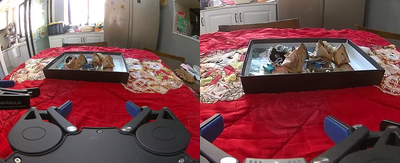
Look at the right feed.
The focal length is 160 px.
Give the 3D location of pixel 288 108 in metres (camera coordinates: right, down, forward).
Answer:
(-0.019, 0.046, 0.273)

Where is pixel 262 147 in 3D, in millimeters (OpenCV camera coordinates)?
(-50, 91, 202)

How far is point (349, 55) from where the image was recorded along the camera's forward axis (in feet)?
1.57

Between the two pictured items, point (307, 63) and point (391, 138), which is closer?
point (391, 138)

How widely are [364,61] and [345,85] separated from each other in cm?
13.7

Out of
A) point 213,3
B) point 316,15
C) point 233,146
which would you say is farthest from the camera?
point 213,3

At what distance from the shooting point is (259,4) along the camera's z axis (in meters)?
1.62

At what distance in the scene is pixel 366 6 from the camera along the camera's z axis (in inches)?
59.14

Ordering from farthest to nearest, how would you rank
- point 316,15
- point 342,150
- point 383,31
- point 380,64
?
point 316,15 > point 383,31 > point 380,64 > point 342,150

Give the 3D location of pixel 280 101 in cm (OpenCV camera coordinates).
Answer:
(-3.5, 3.6, 28.8)

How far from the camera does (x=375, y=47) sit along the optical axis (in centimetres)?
56.3

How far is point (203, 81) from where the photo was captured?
12.68 inches

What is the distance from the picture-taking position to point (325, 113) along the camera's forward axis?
269 millimetres

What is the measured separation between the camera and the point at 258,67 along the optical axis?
1.233 feet

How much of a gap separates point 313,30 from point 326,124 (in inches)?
24.14

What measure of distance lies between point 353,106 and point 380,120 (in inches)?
2.36

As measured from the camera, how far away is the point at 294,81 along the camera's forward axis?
303 millimetres

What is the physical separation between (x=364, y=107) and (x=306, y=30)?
49.2cm

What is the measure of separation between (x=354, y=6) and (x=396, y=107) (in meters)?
1.46

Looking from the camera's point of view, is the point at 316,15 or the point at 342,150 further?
the point at 316,15

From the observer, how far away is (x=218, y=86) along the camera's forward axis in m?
0.31

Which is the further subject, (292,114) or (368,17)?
(368,17)

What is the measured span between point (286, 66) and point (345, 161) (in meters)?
0.29
